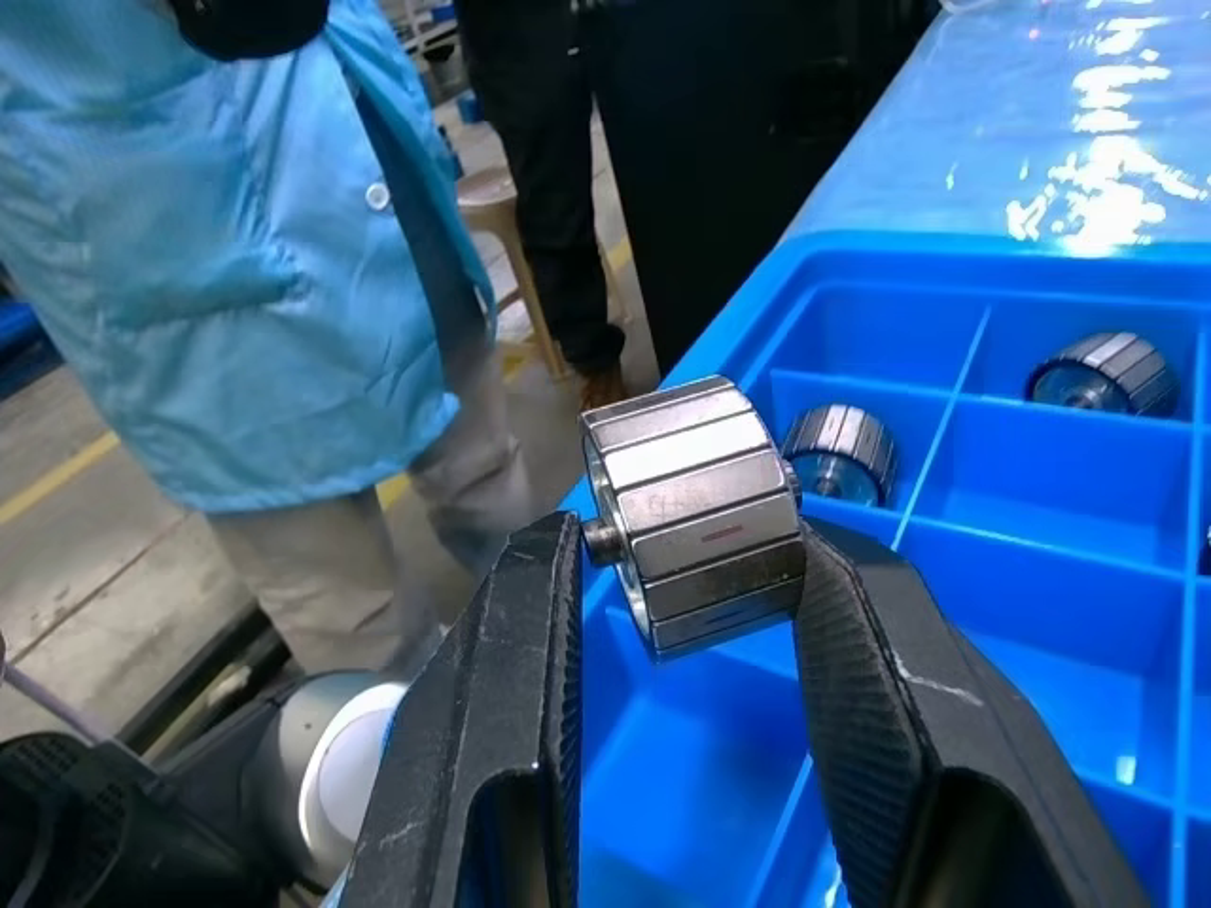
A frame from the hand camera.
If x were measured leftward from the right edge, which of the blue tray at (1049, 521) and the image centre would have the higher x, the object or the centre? The centre
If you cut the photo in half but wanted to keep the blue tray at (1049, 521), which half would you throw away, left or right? Left
